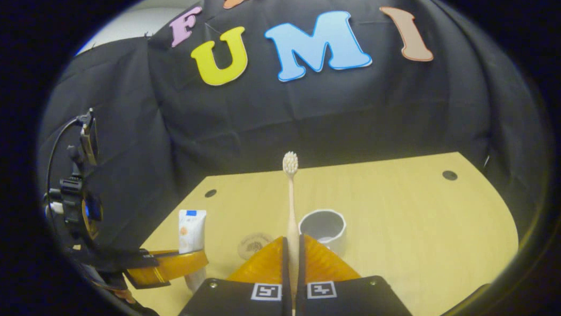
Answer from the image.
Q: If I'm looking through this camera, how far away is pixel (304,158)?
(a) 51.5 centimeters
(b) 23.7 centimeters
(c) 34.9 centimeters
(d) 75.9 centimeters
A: (d)
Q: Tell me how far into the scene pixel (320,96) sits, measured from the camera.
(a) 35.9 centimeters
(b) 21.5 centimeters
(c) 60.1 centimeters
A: (c)
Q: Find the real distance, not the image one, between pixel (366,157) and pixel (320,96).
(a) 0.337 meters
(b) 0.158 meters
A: (a)
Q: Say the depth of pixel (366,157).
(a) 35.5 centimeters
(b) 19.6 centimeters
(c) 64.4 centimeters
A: (c)
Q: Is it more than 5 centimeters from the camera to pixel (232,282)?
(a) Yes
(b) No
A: (a)
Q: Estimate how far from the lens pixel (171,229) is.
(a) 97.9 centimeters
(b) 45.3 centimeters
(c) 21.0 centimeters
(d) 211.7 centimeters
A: (b)
